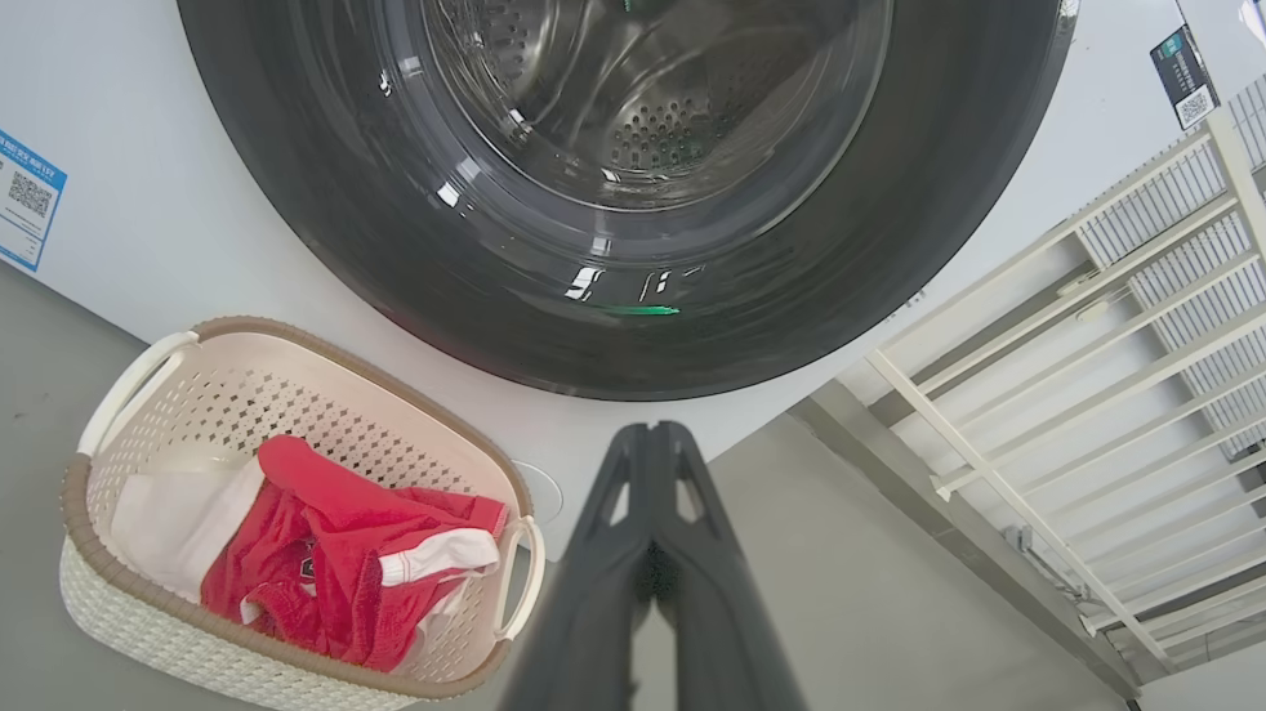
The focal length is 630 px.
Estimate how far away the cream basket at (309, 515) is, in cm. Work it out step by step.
Real size ≈ 25.2 cm
Edges: (233, 696), (372, 368)
Size in the image = sqrt((372 - 233)^2 + (696 - 368)^2) = 356 px
Distance = focal length * real size / size in the image = 630 * 25.2 / 356 = 44.6 cm
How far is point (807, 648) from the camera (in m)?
1.074
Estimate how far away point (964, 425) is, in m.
1.714
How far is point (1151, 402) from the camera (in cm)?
162.7
